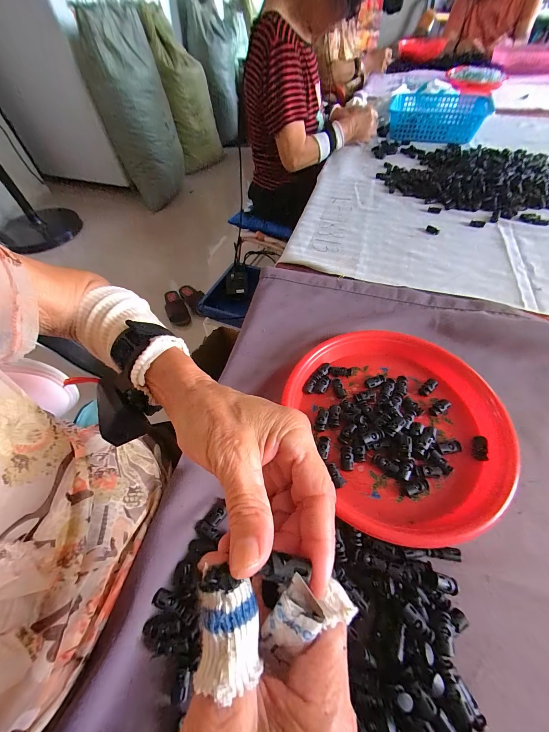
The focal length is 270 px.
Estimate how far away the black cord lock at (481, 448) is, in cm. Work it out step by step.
Edges: (480, 435), (480, 461)
Actual size ≈ 3.0 cm
Size in pixels = 461 - 435 = 26 px
Distance = focal length · actual size / size in pixels = 270 · 3.0 / 26 = 31.2 cm
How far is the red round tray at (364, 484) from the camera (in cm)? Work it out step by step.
Edges: (281, 404), (503, 404)
Actual size ≈ 27.0 cm
Size in pixels = 503 - 281 = 222 px
Distance = focal length · actual size / size in pixels = 270 · 27.0 / 222 = 32.8 cm
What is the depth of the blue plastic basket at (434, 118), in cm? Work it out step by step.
Edges: (388, 108), (493, 110)
Actual size ≈ 34.4 cm
Size in pixels = √((493 - 388)² + (110 - 108)²) = 105 px
Distance = focal length · actual size / size in pixels = 270 · 34.4 / 105 = 88.5 cm
